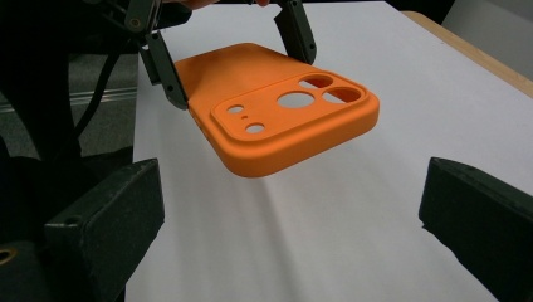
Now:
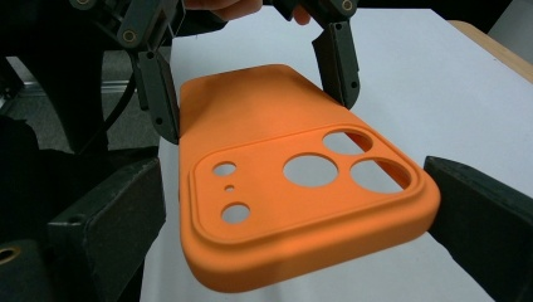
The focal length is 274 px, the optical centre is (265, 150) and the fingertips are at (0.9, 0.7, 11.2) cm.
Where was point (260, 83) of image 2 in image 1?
[236, 57]
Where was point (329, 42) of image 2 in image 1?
[289, 16]
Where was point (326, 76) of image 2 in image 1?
[289, 43]
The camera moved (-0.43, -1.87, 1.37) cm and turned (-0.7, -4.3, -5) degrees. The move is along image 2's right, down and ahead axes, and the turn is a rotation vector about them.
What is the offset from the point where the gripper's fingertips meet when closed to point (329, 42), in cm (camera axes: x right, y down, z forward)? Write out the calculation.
Same point in image 1: (289, 16)
Lens distortion: small
Without the rotation = (289, 16) rotated by (0.7, 4.3, 5) degrees = (322, 14)
Shift in y = 14 - 42 = -28 px
Pixels from centre = 14 - 150 = -136 px
Depth = (focal length · move down - pixels from centre · move ahead) / shift = (274 · (-1.87) - (-136) · 1.37) / (-28) = (-512.38 - (-186.32)) / (-28) = -326.06 / (-28) = 11.6 cm
Right of the camera = (x - centre x) · depth / focal length = (329 - 265) · 11.6 / 274 = 2.7 cm
Down from the camera = (y - centre y) · depth / focal length = (42 - 150) · 11.6 / 274 = -4.6 cm
Offset = (right, down, depth) - fingertips = (2.7, -4.6, 11.6) - (0.9, 0.7, 11.2) = (1.8, -5.3, 0.4) cm
Between the fingers? no
